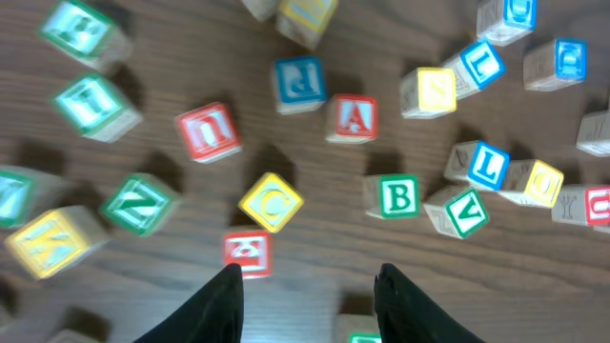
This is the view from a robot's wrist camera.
**Which horizontal direction does the red-edged block located at column 206, row 128 take toward the cube located at column 98, row 110 in this image, right or left?**
Left

**The red-edged block located at column 206, row 128 is fixed in place; which horizontal direction should the wooden block located at column 556, row 61 be shifted to reach it?**
Left

**Does the wooden block located at column 556, row 61 need to move down or up in the image so that it reaches the red-edged block located at column 206, row 128?**
Down

**Will moving the gripper forward by 0.1 m overshoot the wooden block located at column 556, row 61 at the fingertips? Reply YES or NO.**
NO

